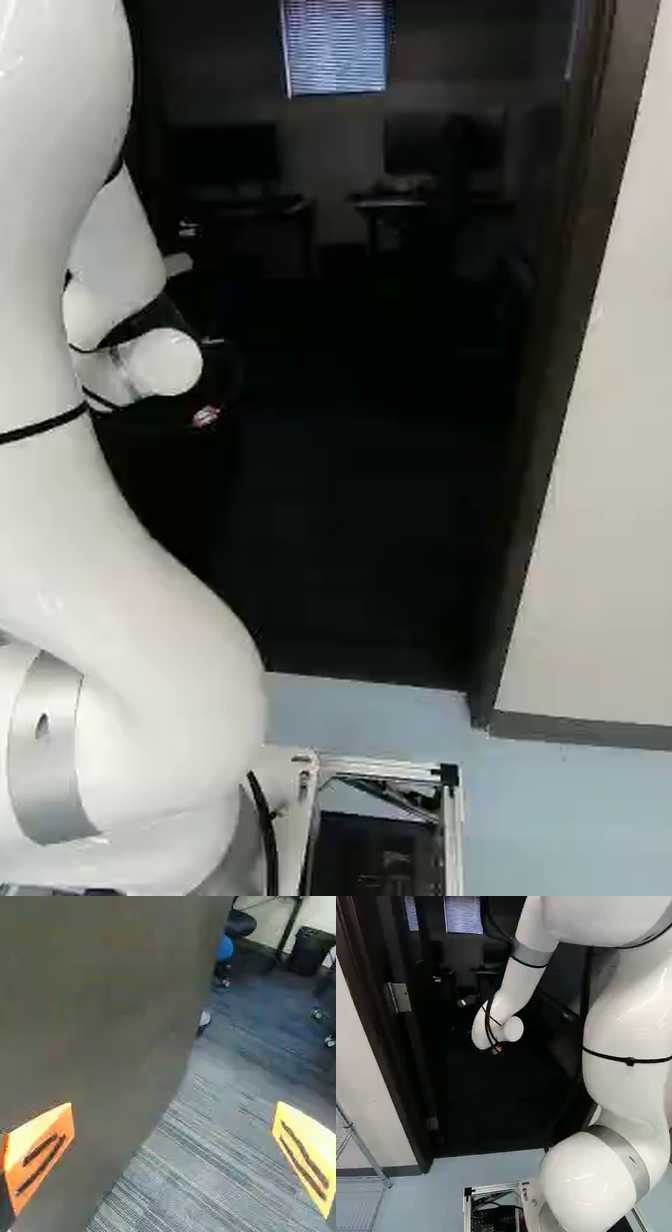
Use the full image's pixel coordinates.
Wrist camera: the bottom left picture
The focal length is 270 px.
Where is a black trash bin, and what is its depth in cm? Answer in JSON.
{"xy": [311, 949], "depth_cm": 262.3}
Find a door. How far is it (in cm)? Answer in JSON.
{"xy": [56, 937], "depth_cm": 28.7}
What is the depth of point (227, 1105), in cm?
132.5
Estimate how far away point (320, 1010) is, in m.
2.20
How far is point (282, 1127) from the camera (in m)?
0.17
